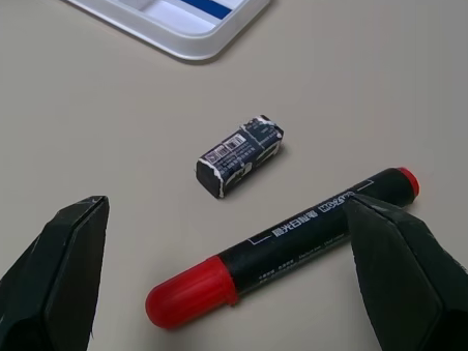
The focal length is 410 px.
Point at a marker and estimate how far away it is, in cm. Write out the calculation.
Position in the image: (274, 252)
Edges: (149, 317), (417, 182)
Span in pixels = √((417 − 149)² + (317 − 182)²) = 300 px
Real span ≈ 12.1 cm
Depth = focal length × real span / span in pixels = 410 × 12.1 / 300 = 16.5 cm
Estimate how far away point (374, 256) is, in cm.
10.2
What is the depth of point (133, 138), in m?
0.20
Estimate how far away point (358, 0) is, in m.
0.25
